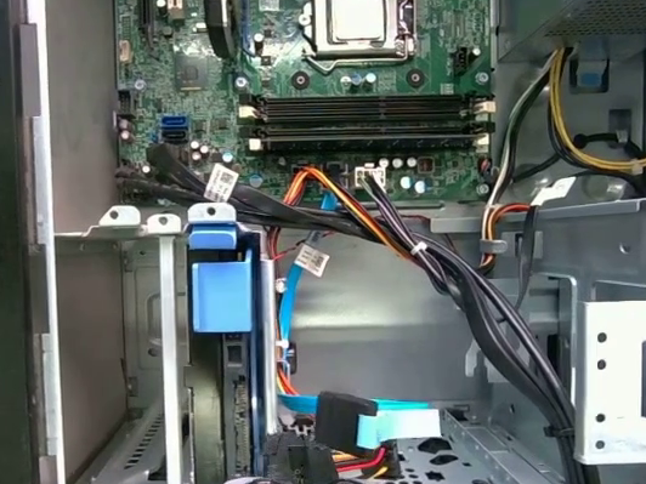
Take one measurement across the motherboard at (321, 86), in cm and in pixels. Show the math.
True size: about 24.3 cm
Edges: (118, 86), (491, 86)
Size in pixels = 491 - 118 = 373 px
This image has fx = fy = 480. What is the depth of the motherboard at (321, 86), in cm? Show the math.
Depth = focal length * true size / size in pixels = 480 * 24.3 / 373 = 31.3 cm
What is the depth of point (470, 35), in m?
0.309
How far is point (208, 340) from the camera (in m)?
0.183
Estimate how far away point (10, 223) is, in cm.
16.0
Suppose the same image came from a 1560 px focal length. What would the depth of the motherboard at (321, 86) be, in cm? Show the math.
Depth = focal length * true size / size in pixels = 1560 * 24.3 / 373 = 101.6 cm
